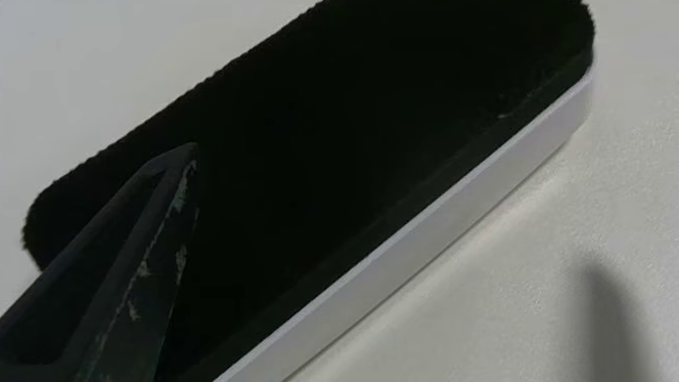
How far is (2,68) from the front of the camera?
0.200 meters

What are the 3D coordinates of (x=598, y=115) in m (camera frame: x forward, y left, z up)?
(0.162, -0.066, 0.019)

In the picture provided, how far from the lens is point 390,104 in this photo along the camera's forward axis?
0.137 metres

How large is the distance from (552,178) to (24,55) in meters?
0.156

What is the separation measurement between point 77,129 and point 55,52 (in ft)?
0.102

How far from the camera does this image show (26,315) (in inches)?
3.29

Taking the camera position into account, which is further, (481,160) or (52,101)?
(52,101)

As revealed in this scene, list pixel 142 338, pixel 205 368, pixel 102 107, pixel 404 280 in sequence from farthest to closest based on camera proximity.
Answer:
pixel 102 107 → pixel 404 280 → pixel 205 368 → pixel 142 338

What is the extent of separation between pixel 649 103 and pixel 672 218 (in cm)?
3.2

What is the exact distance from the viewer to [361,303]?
0.140 m

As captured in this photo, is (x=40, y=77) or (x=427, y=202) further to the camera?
(x=40, y=77)

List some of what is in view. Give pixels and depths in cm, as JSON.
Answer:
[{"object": "black block", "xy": [345, 146], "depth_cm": 13.4}]

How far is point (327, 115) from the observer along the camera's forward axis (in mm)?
138

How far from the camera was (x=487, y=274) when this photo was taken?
148 millimetres

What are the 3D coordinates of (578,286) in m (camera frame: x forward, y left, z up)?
(0.143, -0.053, -0.021)

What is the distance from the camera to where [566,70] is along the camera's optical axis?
0.134 metres

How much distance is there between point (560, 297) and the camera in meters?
0.143

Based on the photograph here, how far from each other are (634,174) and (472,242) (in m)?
0.043
